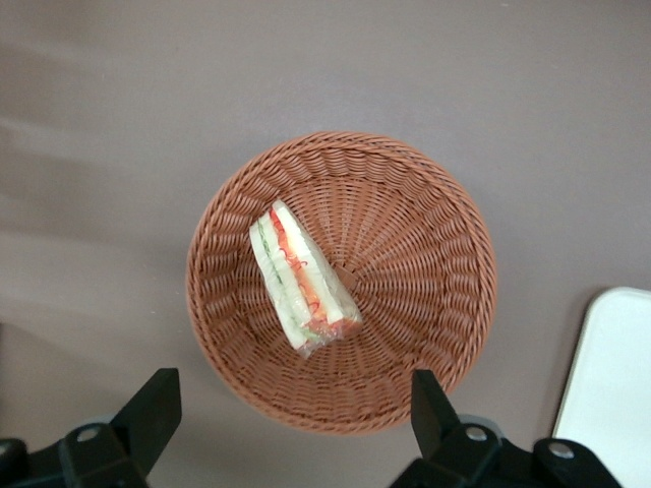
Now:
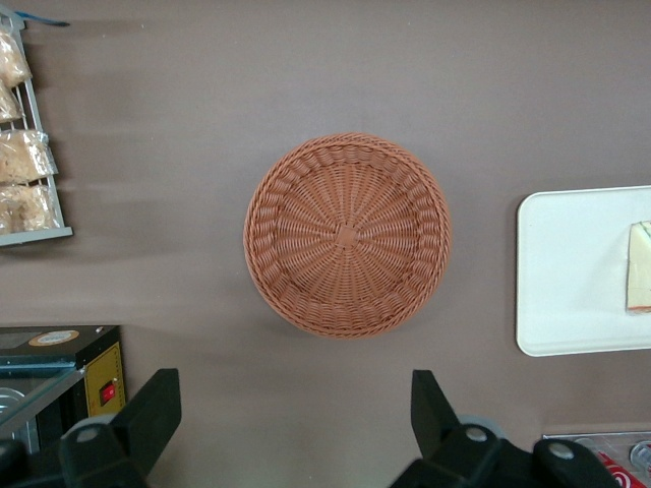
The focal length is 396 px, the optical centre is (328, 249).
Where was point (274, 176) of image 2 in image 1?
[254, 172]
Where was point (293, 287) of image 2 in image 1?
[248, 333]
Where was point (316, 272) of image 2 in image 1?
hidden
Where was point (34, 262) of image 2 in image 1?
out of view
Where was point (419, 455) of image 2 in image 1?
on the gripper
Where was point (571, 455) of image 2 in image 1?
on the gripper
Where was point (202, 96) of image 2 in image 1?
[188, 34]
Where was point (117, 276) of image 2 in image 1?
[11, 254]
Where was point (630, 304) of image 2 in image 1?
out of view
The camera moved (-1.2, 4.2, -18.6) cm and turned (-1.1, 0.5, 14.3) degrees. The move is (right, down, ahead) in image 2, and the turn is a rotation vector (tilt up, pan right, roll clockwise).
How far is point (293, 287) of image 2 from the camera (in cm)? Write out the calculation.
In image 1: (248, 333)
Lens distortion: small
Corrected for the turn = (248, 333) rotated by (1.1, -0.5, -14.3) degrees = (267, 343)
Disparity in y = 343 - 287 = 56 px
Pixels from centre = 343 - 249 = 94 px
Depth = (focal length * move down - pixels from centre * move ahead) / disparity = (396 * 4.2 - 94 * (-18.6)) / 56 = (1663.2 - (-1748.4)) / 56 = 3411.6 / 56 = 60.9 cm
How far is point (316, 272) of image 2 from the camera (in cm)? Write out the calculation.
In image 1: hidden, so can't triangulate
Estimated depth: about 61.0 cm
